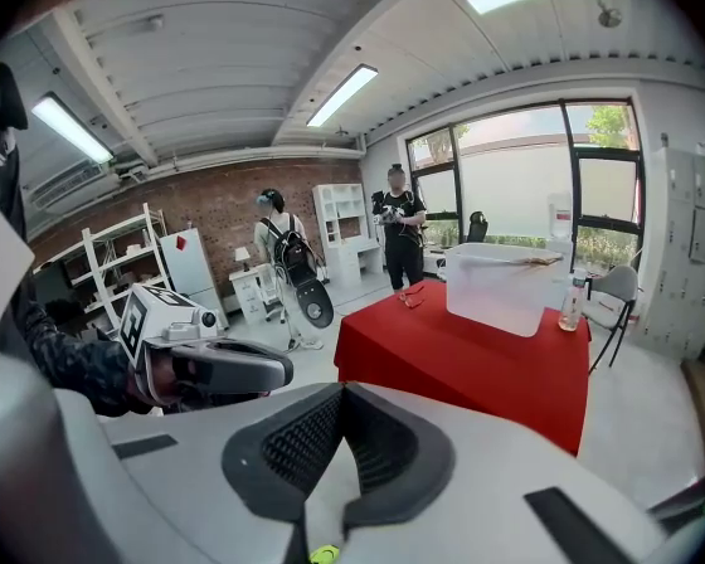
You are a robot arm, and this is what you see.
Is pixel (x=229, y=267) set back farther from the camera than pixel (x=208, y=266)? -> yes
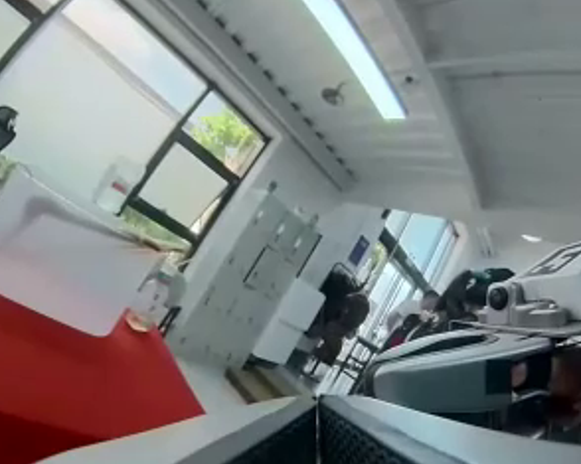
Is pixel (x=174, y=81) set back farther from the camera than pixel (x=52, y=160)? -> yes
